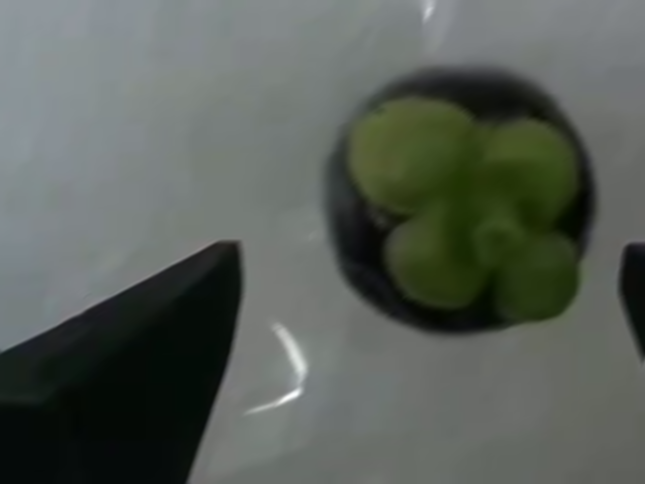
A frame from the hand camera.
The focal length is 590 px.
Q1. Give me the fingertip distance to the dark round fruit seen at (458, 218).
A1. 1.0in

